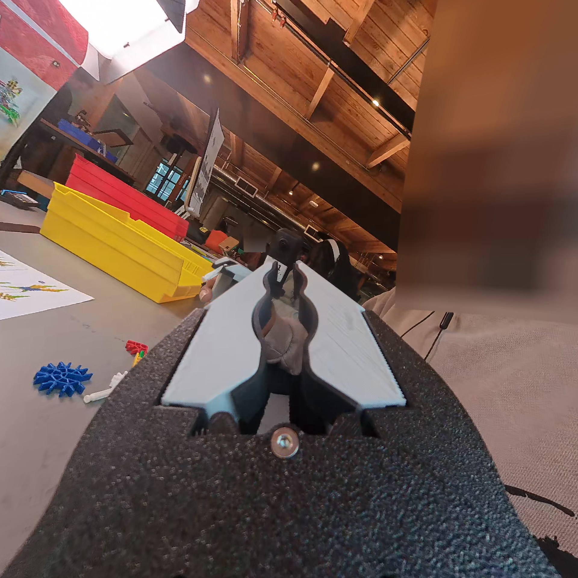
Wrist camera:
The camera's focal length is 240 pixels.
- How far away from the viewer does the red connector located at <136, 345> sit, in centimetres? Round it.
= 30
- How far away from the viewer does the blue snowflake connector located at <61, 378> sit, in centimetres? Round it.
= 20
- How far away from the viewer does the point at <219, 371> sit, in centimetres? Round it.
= 7
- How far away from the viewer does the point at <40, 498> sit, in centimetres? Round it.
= 13
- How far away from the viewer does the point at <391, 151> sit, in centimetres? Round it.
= 340
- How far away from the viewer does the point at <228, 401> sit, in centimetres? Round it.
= 7
